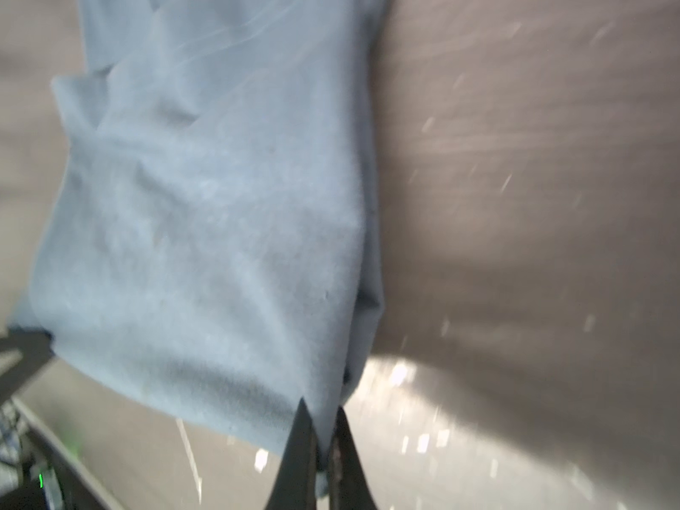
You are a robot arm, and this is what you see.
depth at the surface at (198, 258): 5.4 in
distance the surface at (601, 88) to the surface at (198, 258): 6.4 in
direct distance the surface at (585, 240)–the surface at (268, 81): 5.2 in
the surface at (33, 403) distance to camera: 13.6 in
Euclidean the surface at (610, 86)–the surface at (33, 403): 22.6 in
camera range to the surface at (585, 240): 3.7 in
camera depth of the surface at (259, 49): 5.0 in
